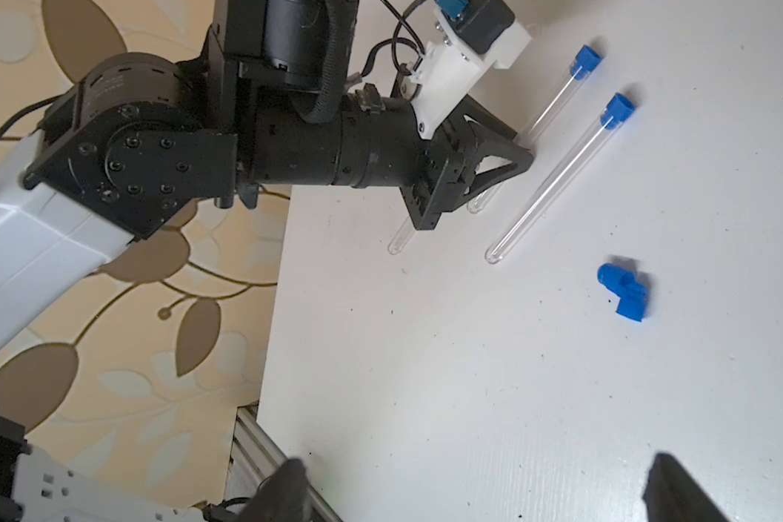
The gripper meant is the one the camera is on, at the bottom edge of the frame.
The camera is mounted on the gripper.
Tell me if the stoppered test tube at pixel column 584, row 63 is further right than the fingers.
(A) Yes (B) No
A
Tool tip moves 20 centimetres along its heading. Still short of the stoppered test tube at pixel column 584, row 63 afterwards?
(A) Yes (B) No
A
